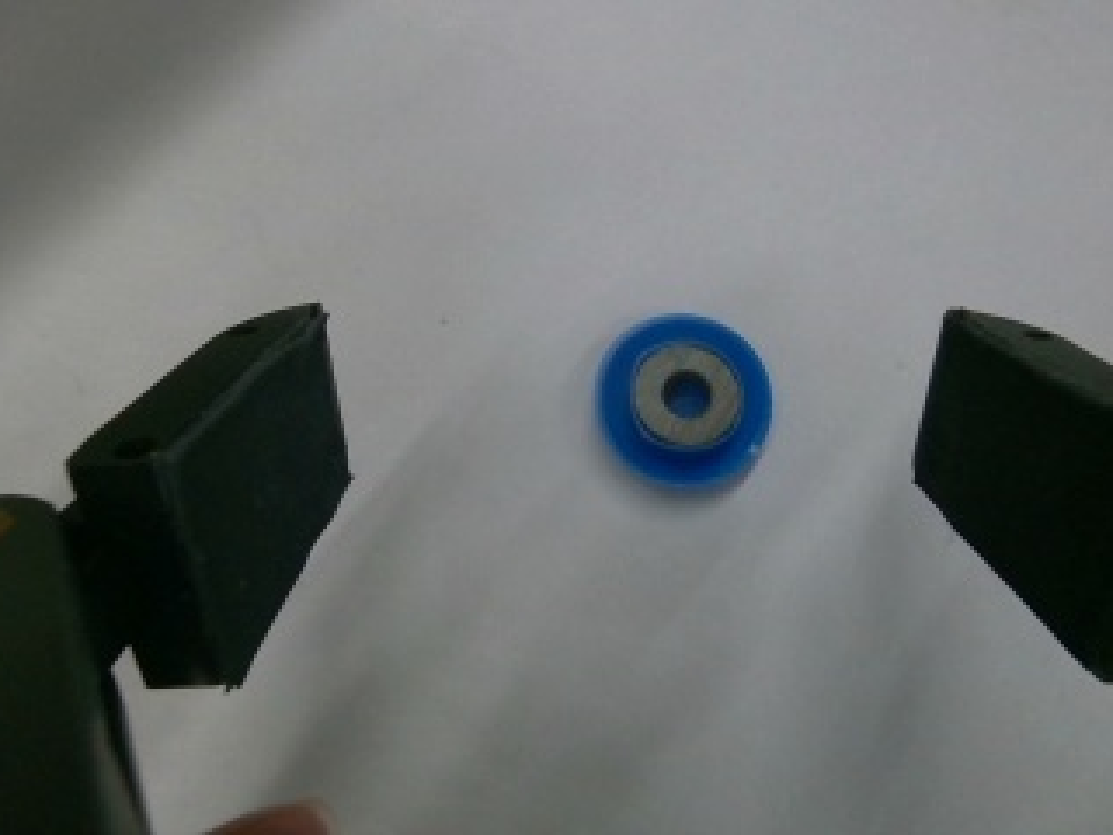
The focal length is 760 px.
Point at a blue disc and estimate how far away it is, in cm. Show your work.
Position in the image: (676, 464)
Edge pixels: (599, 400), (770, 400)
Size in the image = 770 - 599 = 171 px
Actual size: about 2.8 cm
Distance from the camera = focal length * actual size / size in the image = 760 * 2.8 / 171 = 12.4 cm
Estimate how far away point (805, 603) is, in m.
0.123
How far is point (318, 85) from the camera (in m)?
0.144
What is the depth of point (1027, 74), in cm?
15.3
